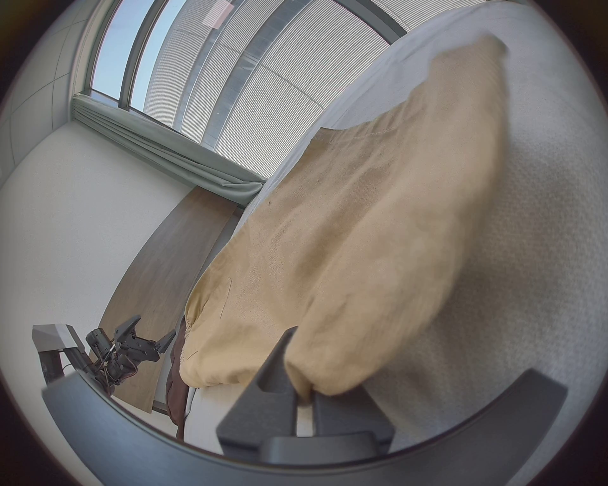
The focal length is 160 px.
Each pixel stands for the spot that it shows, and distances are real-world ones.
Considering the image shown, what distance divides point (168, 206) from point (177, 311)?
74.8 centimetres

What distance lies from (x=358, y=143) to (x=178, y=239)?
3.767 ft

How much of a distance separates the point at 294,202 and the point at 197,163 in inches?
48.74

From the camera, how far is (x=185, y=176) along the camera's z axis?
3.330 feet

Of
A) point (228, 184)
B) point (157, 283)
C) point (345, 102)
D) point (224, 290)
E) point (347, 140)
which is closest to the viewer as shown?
point (347, 140)

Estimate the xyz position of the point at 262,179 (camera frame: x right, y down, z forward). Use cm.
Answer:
(-30.4, -47.9, 117.0)

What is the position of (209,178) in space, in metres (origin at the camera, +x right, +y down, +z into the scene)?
(-0.683, -0.472, 1.061)

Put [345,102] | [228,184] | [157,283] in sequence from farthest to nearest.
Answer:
[228,184], [157,283], [345,102]

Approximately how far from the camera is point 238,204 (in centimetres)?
131.9

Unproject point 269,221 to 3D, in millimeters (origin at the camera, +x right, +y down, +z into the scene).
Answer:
(-42, -28, 204)

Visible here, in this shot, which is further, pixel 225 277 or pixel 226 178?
pixel 226 178

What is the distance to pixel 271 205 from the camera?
0.218 m

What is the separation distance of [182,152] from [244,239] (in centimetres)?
122.7

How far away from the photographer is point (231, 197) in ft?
3.767

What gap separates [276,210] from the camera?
0.672ft

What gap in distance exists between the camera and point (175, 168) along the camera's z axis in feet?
3.211

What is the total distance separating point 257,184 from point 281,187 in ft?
3.397

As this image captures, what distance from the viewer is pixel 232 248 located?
262 millimetres

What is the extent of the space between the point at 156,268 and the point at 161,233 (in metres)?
0.239

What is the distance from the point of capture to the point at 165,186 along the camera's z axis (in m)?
1.009

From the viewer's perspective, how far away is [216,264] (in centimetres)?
27.8

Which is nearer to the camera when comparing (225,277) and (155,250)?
(225,277)

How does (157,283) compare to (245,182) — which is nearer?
(157,283)
